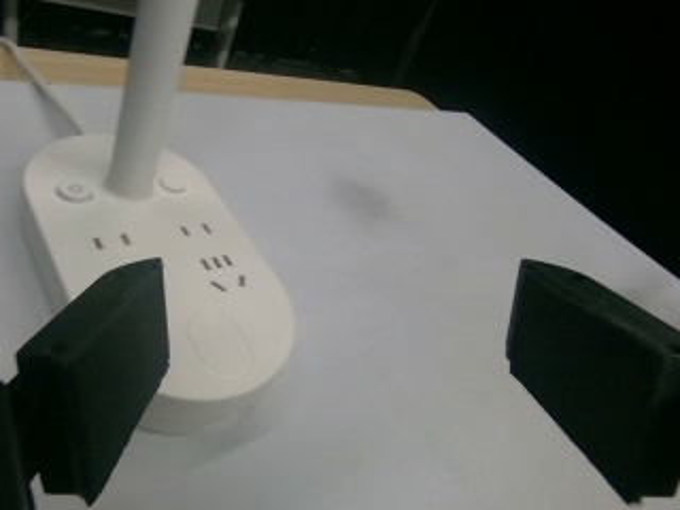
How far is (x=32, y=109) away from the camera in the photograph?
0.290m

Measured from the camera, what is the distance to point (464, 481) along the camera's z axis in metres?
0.242

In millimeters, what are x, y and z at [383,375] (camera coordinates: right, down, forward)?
(24, 69, 268)

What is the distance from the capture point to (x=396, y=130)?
542mm

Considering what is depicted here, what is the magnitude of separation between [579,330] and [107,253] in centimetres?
18.6

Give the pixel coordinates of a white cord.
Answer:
[35, 73]

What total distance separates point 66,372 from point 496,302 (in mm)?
356

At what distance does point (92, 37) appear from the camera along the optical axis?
63.02 inches

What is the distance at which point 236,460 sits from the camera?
0.639 feet

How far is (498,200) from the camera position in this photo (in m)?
0.525

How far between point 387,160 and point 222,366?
13.22 inches

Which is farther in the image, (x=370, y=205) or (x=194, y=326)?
(x=370, y=205)

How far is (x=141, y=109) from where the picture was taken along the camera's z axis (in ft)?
0.653

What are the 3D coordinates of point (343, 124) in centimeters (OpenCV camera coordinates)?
(0.2, -13.9, 49.2)

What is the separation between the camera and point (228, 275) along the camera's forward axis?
0.224 m

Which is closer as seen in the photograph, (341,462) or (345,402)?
(341,462)

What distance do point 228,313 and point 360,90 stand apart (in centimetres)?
54.0

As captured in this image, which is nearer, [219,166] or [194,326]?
[194,326]
